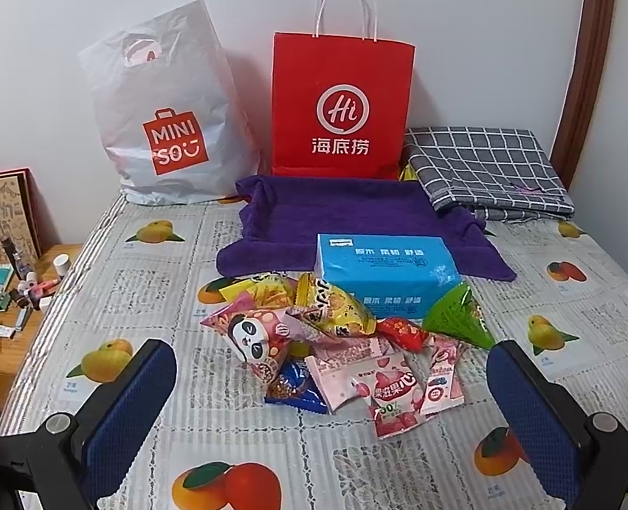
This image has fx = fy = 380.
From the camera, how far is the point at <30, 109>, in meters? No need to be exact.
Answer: 0.57 m
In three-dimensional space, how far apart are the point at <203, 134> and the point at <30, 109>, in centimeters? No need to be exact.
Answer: 45 cm
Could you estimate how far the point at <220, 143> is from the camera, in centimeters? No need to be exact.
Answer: 54 cm
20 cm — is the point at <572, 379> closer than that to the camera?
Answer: No
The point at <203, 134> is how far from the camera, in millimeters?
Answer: 533 mm
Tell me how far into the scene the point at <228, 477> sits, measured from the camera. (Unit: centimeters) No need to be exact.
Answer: 25 cm
